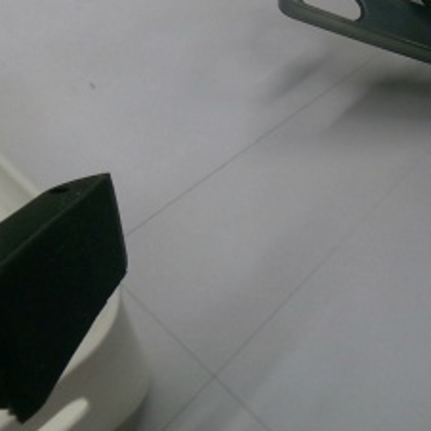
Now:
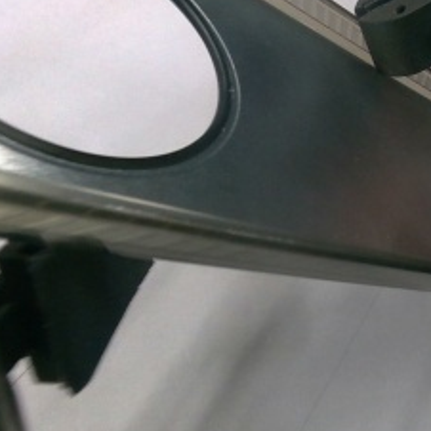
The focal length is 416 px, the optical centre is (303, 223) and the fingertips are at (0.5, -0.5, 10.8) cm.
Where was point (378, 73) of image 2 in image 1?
[426, 7]
